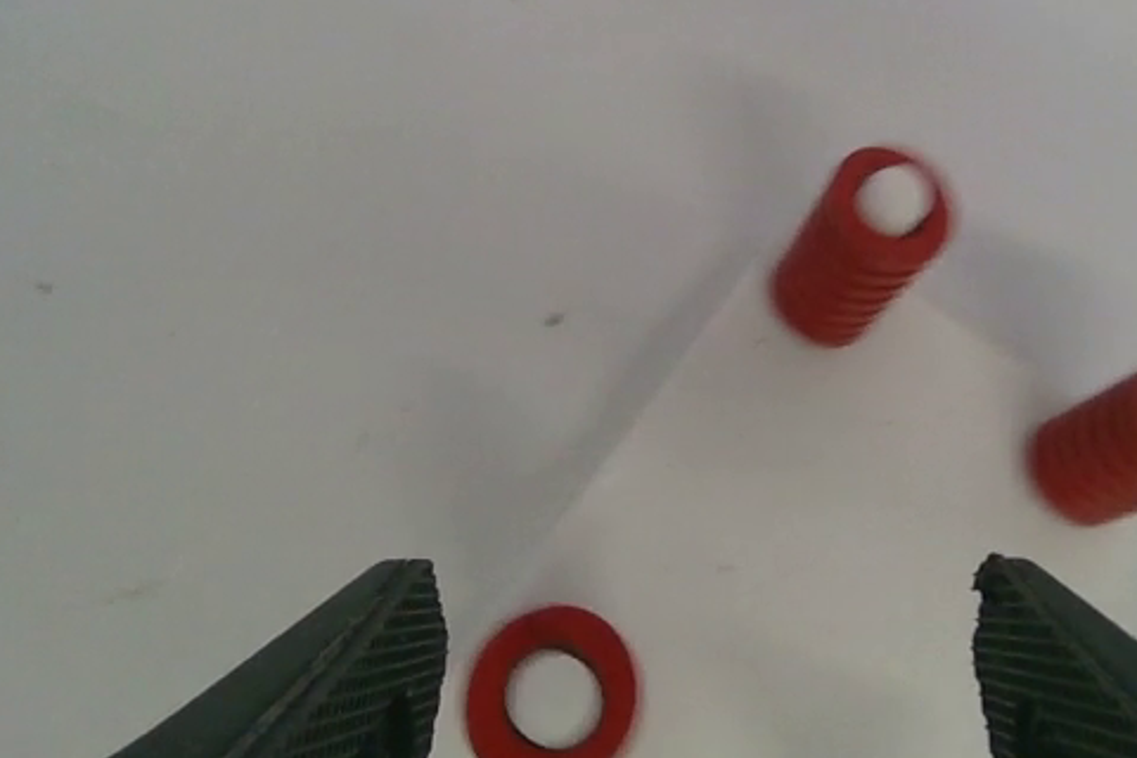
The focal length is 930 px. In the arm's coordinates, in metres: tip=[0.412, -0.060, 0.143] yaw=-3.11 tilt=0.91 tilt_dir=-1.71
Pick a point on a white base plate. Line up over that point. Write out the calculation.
White base plate: pixel (794, 517)
Where the gripper would land: (616, 666)
Offset right in the image ≈ 0.049 m
Offset up in the image ≈ 0.037 m
Image right, in the arm's axes = (cos(yaw), sin(yaw)) = (cos(-3.11), sin(-3.11)) = (-1.000, -0.032)
Image up, in the arm's axes = (-sin(yaw), cos(yaw)) = (0.032, -1.000)
Move = offset right × image right + offset up × image up = 0.049 × (-1.000, -0.032) + 0.037 × (0.032, -1.000) = (-0.048, -0.039) m
New position = tip + move = (0.412, -0.060) + (-0.048, -0.039) = (0.364, -0.099) m
Distance to move = √((-0.048)² + (-0.039)²) = 0.062 m
Lined up before moving (within 0.02 m)? 0.062 ≥ 0.02, so no
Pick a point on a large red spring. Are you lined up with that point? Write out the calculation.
Large red spring: pixel (882, 219)
Where the gripper would land: (616, 666)
Offset right in the image ≈ 0.055 m
Offset up in the image ≈ 0.089 m
Image right, in the arm's axes = (cos(yaw), sin(yaw)) = (cos(-3.11), sin(-3.11)) = (-1.000, -0.032)
Image up, in the arm's axes = (-sin(yaw), cos(yaw)) = (0.032, -1.000)
Move = offset right × image right + offset up × image up = 0.055 × (-1.000, -0.032) + 0.089 × (0.032, -1.000) = (-0.052, -0.091) m
New position = tip + move = (0.412, -0.060) + (-0.052, -0.091) = (0.360, -0.151) m
Distance to move = √((-0.052)² + (-0.091)²) = 0.105 m
Lined up (within 0.02 m)? 0.105 ≥ 0.02, so no
